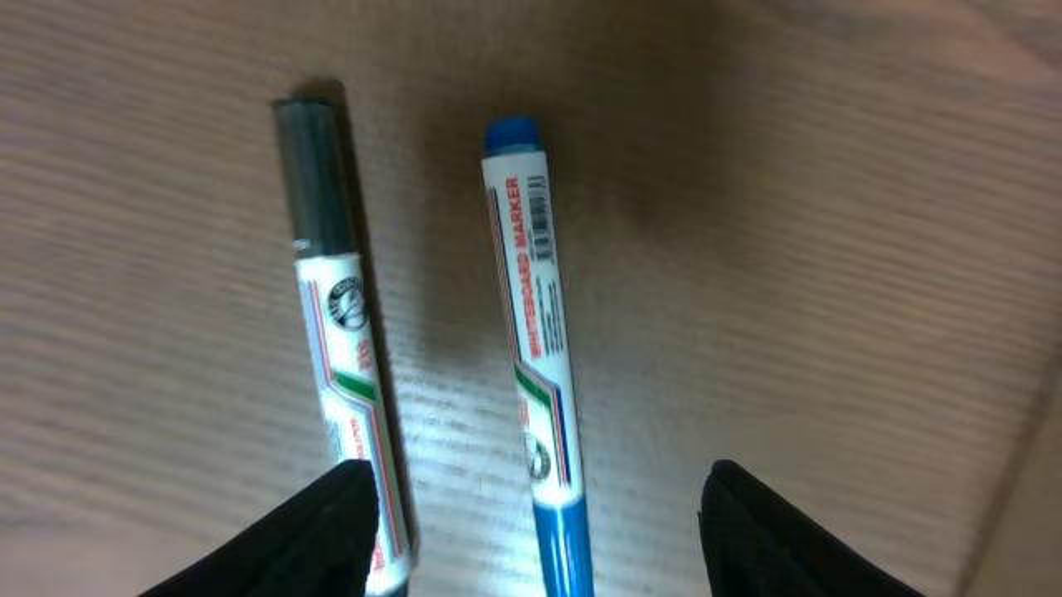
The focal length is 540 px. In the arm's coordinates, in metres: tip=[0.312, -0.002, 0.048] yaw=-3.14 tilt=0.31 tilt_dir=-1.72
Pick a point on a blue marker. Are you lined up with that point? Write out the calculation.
Blue marker: pixel (535, 332)
Spot straight below the gripper: (523, 404)
Gap right in the image ≈ 0.002 m
Gap up in the image ≈ 0.019 m
Image right, in the arm's axes = (cos(yaw), sin(yaw)) = (cos(-3.14), sin(-3.14)) = (-1.000, -0.002)
Image up, in the arm's axes = (-sin(yaw), cos(yaw)) = (0.002, -1.000)
Move = gap right × image right + gap up × image up = 0.002 × (-1.000, -0.002) + 0.019 × (0.002, -1.000) = (-0.002, -0.019) m
Target = tip + move = (0.312, -0.002) + (-0.002, -0.019) = (0.310, -0.021) m
Distance to move = √((-0.002)² + (-0.019)²) = 0.019 m
Lined up (within 0.02 m)? 0.019 < 0.02, so yes
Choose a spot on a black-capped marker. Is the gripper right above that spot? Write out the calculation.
Black-capped marker: pixel (339, 347)
Spot straight below the gripper: (523, 404)
Gap right in the image ≈ -0.047 m
Gap up in the image ≈ 0.015 m
Image right, in the arm's axes = (cos(yaw), sin(yaw)) = (cos(-3.14), sin(-3.14)) = (-1.000, -0.002)
Image up, in the arm's axes = (-sin(yaw), cos(yaw)) = (0.002, -1.000)
Move = gap right × image right + gap up × image up = -0.047 × (-1.000, -0.002) + 0.015 × (0.002, -1.000) = (0.047, -0.015) m
Target = tip + move = (0.312, -0.002) + (0.047, -0.015) = (0.359, -0.017) m
Distance to move = √(0.047² + (-0.015)²) = 0.049 m
Lined up (within 0.02 m)? 0.049 ≥ 0.02, so no
